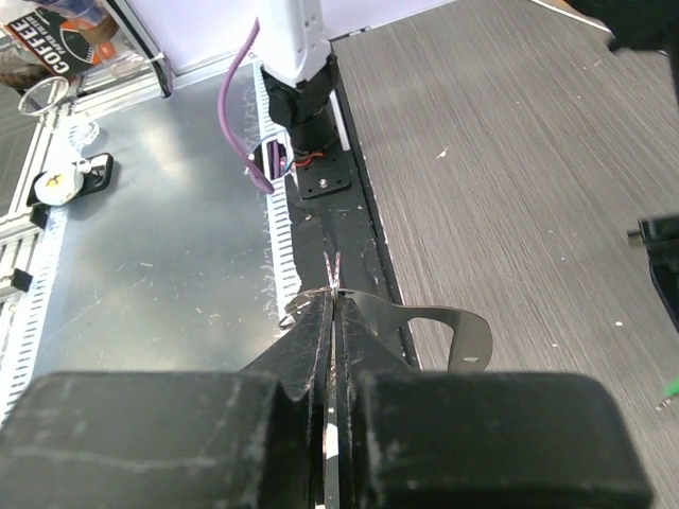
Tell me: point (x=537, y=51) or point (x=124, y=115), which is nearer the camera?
point (x=537, y=51)
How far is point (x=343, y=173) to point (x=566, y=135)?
10.9 inches
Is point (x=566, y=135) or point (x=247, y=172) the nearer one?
point (x=566, y=135)
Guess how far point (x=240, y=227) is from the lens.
21.9 inches
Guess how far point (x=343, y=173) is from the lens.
21.7 inches
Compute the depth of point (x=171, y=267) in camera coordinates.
21.7 inches
